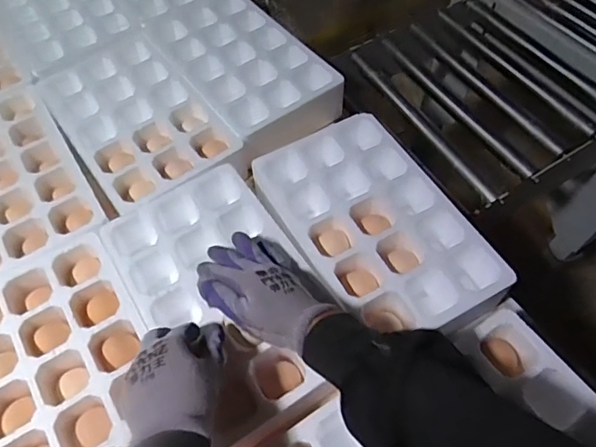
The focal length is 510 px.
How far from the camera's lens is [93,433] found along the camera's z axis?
50.7cm

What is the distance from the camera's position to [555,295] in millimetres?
1496

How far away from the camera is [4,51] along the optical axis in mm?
816

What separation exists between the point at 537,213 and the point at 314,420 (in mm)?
1018

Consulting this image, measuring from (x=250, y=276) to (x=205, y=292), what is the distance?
5.3cm

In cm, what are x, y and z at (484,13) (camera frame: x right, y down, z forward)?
(38.4, -43.4, 104.9)

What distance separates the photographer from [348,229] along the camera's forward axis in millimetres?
620

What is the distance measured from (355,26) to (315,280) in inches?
71.21

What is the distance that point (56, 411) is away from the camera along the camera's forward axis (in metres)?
0.50

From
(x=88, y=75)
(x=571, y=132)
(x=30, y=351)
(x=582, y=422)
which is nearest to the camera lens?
(x=582, y=422)

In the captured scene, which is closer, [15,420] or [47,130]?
[15,420]

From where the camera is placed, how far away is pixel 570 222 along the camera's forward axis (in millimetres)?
1218

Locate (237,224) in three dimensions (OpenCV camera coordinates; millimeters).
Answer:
(-74, 2, 624)

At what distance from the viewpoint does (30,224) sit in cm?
62.9

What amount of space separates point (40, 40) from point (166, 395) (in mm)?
692

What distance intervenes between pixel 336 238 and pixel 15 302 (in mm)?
387

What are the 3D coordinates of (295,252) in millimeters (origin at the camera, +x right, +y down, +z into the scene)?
(-3, 34, 592)

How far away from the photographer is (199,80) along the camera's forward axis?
0.77 metres

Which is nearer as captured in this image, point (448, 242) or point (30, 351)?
point (30, 351)

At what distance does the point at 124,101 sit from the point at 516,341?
0.60m

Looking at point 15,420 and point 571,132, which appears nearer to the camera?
point 15,420

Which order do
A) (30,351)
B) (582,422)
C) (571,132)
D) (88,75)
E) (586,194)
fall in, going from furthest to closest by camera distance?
(586,194)
(571,132)
(88,75)
(30,351)
(582,422)

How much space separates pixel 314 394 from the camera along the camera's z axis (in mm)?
495
